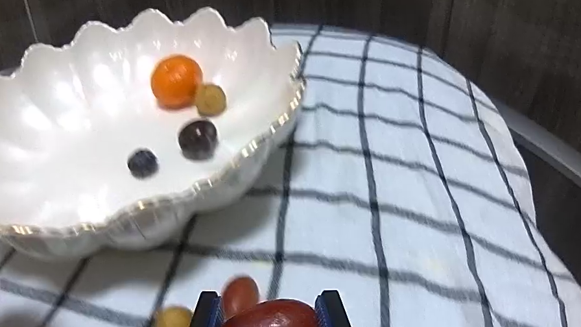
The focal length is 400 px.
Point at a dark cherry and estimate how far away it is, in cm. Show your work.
Pixel: (199, 135)
Opposite edges: (198, 119), (198, 159)
Apparent span = 159 - 119 = 40 px
True span ≈ 2.9 cm
Depth = focal length * true span / apparent span = 400 * 2.9 / 40 = 29.0 cm
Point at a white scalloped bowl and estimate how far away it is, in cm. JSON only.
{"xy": [30, 167], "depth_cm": 28.7}
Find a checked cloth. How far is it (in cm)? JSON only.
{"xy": [397, 196], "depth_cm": 25.6}
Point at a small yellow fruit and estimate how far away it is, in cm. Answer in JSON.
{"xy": [170, 320], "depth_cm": 18.1}
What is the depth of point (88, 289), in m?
0.216
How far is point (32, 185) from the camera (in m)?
0.271
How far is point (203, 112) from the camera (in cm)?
32.2
